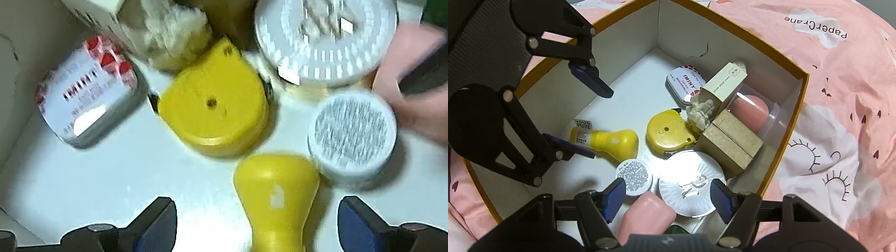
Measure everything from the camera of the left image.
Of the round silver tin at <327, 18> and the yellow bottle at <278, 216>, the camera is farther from the round silver tin.
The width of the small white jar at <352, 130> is 39mm.
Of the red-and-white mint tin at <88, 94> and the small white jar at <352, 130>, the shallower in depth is the small white jar.
